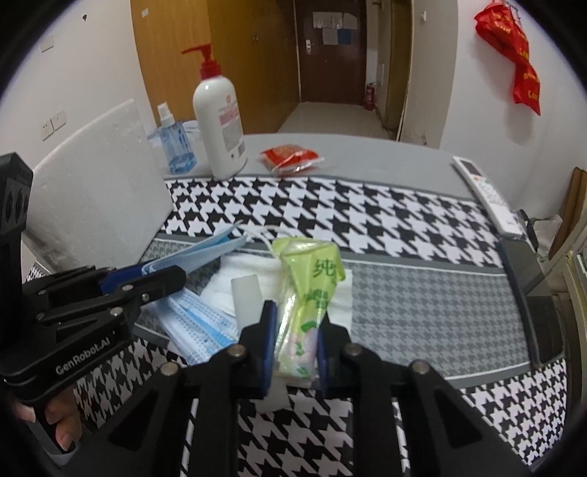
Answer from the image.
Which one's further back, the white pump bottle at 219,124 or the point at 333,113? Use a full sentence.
When the white pump bottle at 219,124 and the point at 333,113 are compared by camera distance, the farther is the point at 333,113.
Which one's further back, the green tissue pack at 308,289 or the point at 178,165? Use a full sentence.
When the green tissue pack at 308,289 and the point at 178,165 are compared by camera distance, the farther is the point at 178,165.
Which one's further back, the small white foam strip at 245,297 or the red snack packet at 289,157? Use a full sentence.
When the small white foam strip at 245,297 and the red snack packet at 289,157 are compared by camera distance, the farther is the red snack packet.
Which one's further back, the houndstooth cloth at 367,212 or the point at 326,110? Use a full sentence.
When the houndstooth cloth at 367,212 and the point at 326,110 are compared by camera distance, the farther is the point at 326,110.
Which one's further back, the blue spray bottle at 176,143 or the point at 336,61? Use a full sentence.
When the blue spray bottle at 176,143 and the point at 336,61 are compared by camera distance, the farther is the point at 336,61.
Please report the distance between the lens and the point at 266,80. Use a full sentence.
The distance between the lens and the point at 266,80 is 1678 millimeters.
